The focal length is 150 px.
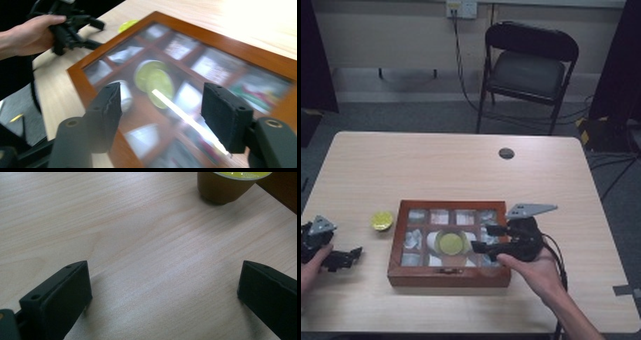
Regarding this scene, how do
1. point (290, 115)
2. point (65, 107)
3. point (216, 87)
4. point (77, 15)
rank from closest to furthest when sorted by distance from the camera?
1. point (216, 87)
2. point (290, 115)
3. point (65, 107)
4. point (77, 15)

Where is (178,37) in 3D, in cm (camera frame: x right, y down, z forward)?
(4.9, -7.3, 24.0)

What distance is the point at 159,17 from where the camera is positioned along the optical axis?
28.1 centimetres

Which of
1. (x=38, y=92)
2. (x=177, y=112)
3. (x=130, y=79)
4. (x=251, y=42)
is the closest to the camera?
(x=177, y=112)

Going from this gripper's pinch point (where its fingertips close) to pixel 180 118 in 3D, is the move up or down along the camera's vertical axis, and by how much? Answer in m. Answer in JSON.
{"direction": "down", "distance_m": 0.029}

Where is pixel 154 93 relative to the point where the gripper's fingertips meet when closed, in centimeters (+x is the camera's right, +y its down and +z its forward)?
(-0.1, 0.5, 7.7)

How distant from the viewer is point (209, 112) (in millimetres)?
95

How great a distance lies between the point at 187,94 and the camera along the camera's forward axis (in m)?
0.173

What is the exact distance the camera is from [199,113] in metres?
0.157

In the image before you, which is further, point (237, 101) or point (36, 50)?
point (36, 50)

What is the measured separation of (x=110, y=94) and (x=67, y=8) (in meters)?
0.342

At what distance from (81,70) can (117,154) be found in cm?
15.0

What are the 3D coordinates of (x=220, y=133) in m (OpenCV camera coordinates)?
(0.040, 0.027, 0.083)

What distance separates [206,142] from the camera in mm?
138

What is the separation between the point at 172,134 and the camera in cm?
15.1

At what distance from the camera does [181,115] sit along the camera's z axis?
0.531ft

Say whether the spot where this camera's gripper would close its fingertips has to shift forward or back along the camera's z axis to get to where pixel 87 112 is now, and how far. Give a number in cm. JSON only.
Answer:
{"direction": "back", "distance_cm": 4.2}

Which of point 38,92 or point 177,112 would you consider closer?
point 177,112

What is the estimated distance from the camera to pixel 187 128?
151 mm

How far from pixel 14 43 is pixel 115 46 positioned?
0.235m

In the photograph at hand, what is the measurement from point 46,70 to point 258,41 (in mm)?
467

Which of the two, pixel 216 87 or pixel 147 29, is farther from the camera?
pixel 147 29

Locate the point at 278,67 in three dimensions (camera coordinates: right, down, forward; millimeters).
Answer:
(129, -16, 149)

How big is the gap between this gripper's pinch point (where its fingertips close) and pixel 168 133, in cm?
6.1

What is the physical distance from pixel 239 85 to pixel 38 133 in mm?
1468

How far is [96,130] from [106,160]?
0.156m

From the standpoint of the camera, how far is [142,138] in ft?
0.508
